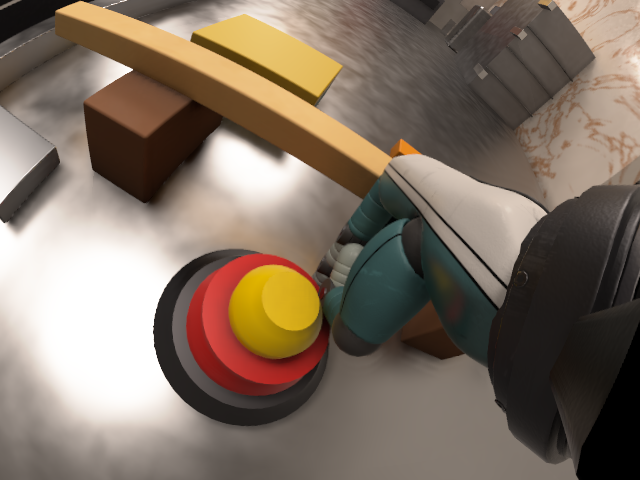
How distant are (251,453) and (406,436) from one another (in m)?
0.13

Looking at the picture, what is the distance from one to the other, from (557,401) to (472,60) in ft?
5.60

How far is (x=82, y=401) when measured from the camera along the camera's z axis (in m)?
0.11

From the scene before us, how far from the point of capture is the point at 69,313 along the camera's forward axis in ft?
0.43

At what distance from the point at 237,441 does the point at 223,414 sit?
0.094 ft

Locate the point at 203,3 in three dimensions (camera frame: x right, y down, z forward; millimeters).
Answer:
(-218, -443, 391)

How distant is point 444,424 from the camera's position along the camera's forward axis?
22.3 centimetres

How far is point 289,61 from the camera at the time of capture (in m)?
0.28

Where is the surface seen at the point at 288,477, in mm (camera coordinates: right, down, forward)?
(-21, 158, 149)

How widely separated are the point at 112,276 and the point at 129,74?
141mm

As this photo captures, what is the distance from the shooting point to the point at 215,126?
25.2cm

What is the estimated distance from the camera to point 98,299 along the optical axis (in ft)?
0.48

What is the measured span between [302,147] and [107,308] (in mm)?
163

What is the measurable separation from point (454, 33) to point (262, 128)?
2.40 m

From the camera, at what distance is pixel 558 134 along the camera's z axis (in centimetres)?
89.0

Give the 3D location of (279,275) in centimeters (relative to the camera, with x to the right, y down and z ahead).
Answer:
(-1.7, 1.5, 12.3)

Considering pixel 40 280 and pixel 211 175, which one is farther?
pixel 211 175

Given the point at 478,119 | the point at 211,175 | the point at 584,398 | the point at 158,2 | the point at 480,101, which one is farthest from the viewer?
the point at 480,101

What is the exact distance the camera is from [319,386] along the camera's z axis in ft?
0.63

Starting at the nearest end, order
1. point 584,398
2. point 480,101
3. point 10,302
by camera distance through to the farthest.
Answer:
point 584,398
point 10,302
point 480,101

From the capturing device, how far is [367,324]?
0.325ft

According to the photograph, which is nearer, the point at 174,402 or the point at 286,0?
the point at 174,402
